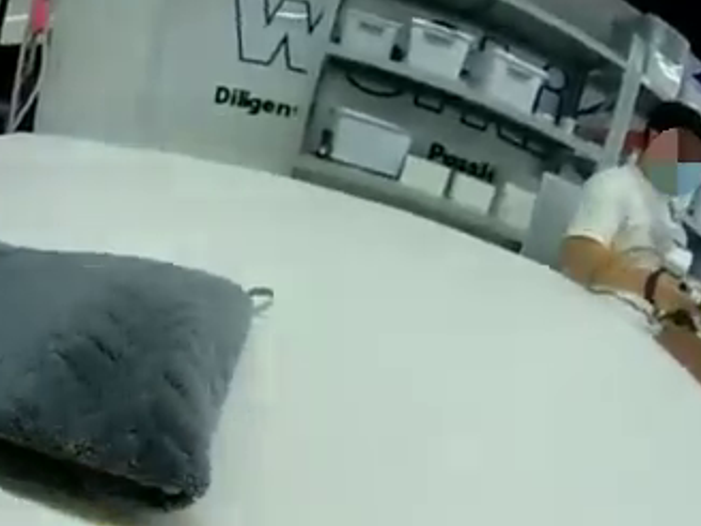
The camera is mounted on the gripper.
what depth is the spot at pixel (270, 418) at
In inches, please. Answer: approx. 8.9 in
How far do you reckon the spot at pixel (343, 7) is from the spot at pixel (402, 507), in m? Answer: approx. 2.714 m
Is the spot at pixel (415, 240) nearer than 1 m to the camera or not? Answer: yes
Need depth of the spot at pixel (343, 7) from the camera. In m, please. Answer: approx. 2.365 m
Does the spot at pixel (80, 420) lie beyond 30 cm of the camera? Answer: no
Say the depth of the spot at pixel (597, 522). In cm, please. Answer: approx. 21.8 cm
